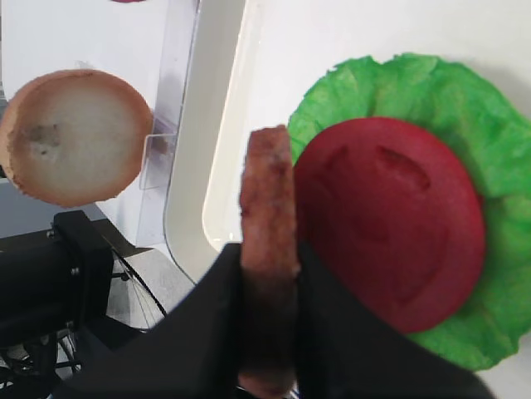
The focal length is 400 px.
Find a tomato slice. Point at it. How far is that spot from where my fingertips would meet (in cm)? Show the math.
Where the fingertips would meet: pixel (266, 269), depth ≈ 12.2 cm
Tomato slice: pixel (390, 215), depth ≈ 14.4 cm
Forward = object depth - fingertip depth = 14.4 - 12.2 = 2.2 cm
Right of the fingertips ≈ 4.4 cm
Down from the fingertips ≈ -1.5 cm
Straight-line distance = √(forward² + right² + down²) = √(2.2² + 4.4² + (-1.5)²) = 5.1 cm
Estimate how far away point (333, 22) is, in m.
0.187
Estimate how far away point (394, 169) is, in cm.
14.2
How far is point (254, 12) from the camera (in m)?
0.224
